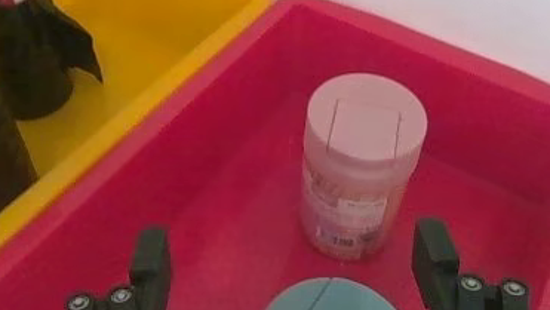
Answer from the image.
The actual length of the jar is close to 8.9 centimeters.
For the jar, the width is 4.5 centimeters.
